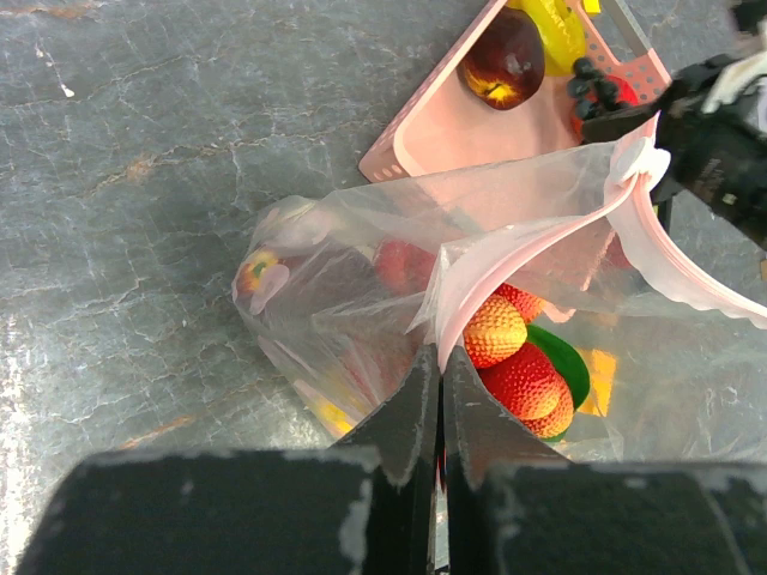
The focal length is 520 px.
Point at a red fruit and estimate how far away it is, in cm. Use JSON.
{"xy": [524, 382], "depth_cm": 24.6}
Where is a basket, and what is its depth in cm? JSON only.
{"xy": [439, 138], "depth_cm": 45.8}
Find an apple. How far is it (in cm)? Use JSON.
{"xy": [502, 62], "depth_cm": 43.5}
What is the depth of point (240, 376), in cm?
36.5
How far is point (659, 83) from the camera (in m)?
0.522
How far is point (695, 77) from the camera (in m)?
0.316
